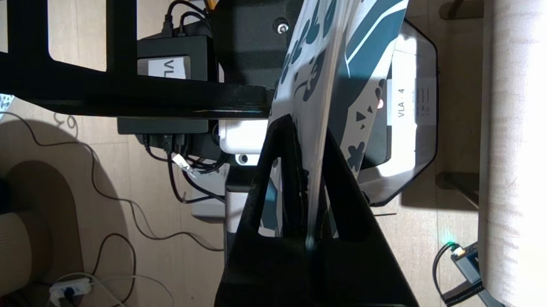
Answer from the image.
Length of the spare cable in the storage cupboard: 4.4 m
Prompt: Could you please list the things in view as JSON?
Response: ["black gripper", "teal and white patterned item", "dark devices", "white and grey device", "white labels", "cables", "pale rounded object", "light floor"]

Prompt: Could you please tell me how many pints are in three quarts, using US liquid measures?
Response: There are six US liquid pints in three US liquid quarts.

Prompt: Can you tell how far the surface at <135, 158> is from the camera, in cm? Round it.
Response: 132 centimeters.

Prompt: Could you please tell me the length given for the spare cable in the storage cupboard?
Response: The spare cable's length is given as 4.4 m.

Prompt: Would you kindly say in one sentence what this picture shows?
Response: The picture shows a close view of a black gripper with a teal and white patterned item between its jaws, above labelled equipment and cables on a light floor.

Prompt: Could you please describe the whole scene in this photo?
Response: A black gripper holds a patterned item, white with teal and dark shapes, above a pale wooden-looking floor. Behind it are dark devices with cables and a white and grey device carrying a label. Loose cables run across the floor on the left, and a pale rounded object stands along the right edge.

